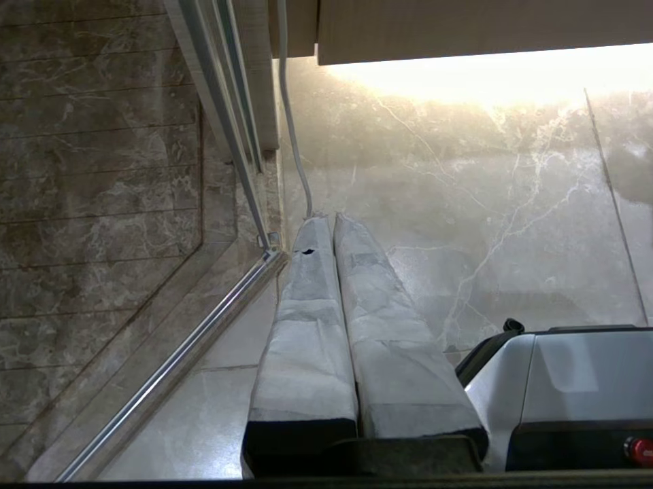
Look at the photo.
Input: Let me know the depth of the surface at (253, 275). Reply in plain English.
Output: 667 millimetres or so.
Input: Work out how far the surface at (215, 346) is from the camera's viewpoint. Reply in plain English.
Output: 667 millimetres from the camera.
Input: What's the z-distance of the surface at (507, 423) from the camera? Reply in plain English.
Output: Maybe 456 millimetres.
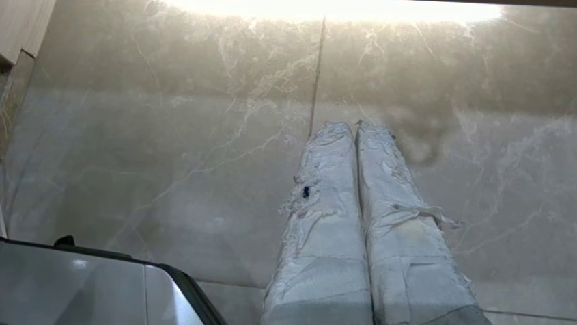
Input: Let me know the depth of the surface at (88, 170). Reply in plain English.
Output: 790 millimetres or so.
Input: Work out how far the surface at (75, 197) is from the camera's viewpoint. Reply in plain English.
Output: 778 millimetres from the camera.
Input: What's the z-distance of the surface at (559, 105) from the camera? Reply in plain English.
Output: Maybe 708 millimetres.
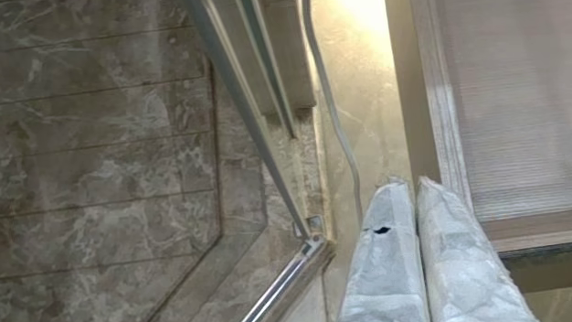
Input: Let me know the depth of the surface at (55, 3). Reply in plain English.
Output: 869 millimetres or so.
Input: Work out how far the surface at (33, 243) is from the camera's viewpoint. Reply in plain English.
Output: 749 millimetres from the camera.
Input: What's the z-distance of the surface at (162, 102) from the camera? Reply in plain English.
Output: Maybe 801 millimetres.
